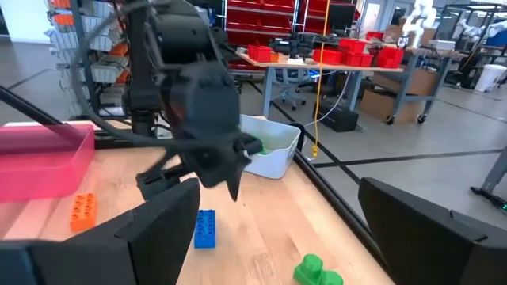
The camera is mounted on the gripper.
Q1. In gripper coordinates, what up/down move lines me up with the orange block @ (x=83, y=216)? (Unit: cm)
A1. The up/down offset of the orange block @ (x=83, y=216) from the tool axis, in the end effector's frame, is 18.9 cm down.

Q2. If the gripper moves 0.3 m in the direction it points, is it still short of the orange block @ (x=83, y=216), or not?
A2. nope

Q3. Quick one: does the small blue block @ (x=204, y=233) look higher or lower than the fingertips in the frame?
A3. The small blue block @ (x=204, y=233) is lower in the frame.

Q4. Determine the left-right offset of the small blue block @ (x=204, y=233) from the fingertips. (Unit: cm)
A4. Roughly 8.6 cm to the left for the small blue block @ (x=204, y=233).

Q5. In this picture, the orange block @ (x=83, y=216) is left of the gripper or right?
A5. Left, no doubt.

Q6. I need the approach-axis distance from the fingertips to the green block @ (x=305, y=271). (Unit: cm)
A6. Estimated 16.1 cm.

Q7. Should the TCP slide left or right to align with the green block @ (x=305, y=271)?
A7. Right, I think.

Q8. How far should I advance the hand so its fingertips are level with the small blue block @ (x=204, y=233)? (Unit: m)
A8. 0.217 m.

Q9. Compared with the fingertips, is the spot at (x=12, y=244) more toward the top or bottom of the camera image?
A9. The spot at (x=12, y=244) is closer to the bottom edge than the fingertips.

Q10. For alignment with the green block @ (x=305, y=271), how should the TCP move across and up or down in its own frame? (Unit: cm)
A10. In gripper coordinates, pointing the fingers straight at the green block @ (x=305, y=271) calls for a shift of 5.6 cm to the right and 22.3 cm down.

